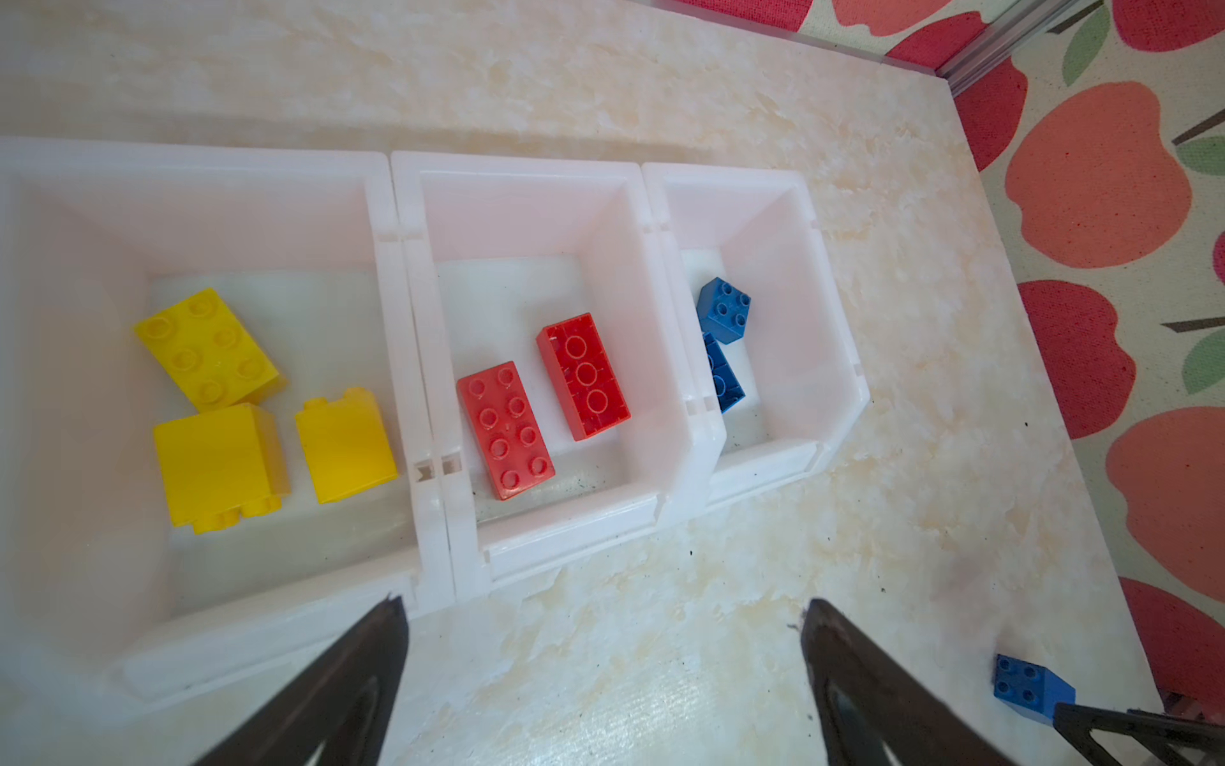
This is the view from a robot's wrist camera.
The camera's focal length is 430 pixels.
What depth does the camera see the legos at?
8.9 inches

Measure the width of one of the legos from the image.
1.2 inches

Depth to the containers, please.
6.9 inches

